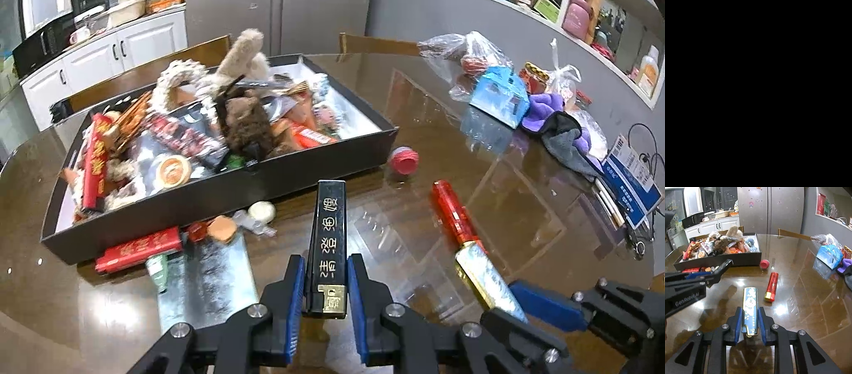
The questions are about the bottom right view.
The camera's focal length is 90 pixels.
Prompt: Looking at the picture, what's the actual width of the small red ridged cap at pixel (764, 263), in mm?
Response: ~26 mm

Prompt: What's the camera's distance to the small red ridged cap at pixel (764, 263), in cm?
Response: ~22.6 cm

